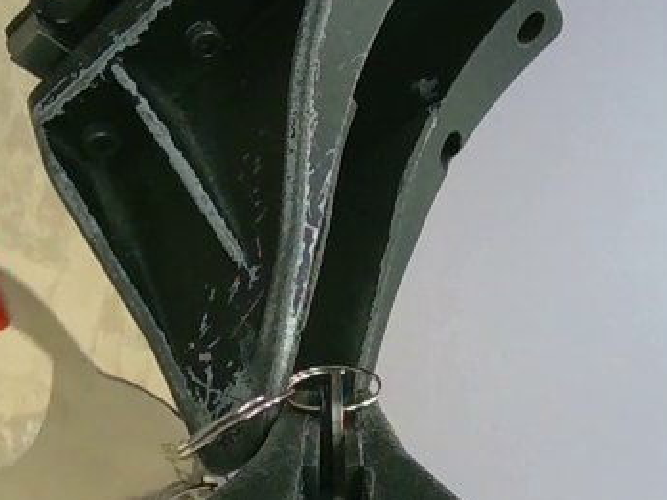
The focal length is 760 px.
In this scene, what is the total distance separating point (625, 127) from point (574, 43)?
0.11 meters

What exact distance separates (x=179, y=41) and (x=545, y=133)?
0.67 m

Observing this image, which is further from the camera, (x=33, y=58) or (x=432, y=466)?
(x=432, y=466)

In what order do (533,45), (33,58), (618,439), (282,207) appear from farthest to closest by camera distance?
(618,439)
(533,45)
(33,58)
(282,207)

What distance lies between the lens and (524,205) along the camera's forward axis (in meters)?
0.76

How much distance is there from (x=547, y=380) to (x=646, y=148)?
0.779 ft

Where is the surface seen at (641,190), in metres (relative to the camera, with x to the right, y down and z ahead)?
(0.287, -0.055, 0.707)

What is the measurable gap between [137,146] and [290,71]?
35mm

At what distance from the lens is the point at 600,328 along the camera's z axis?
69.0cm

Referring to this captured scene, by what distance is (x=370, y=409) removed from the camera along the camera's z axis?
12.7 centimetres

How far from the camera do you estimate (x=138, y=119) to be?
6.00 inches

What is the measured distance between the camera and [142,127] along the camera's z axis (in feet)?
0.50

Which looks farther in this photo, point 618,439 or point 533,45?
point 618,439

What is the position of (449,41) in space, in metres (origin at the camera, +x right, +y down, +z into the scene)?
(0.025, -0.045, 0.169)

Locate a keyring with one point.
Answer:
[261, 407]

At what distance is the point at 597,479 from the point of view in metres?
0.65

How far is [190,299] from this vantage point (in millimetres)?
139

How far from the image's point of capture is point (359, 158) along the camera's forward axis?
0.552 feet
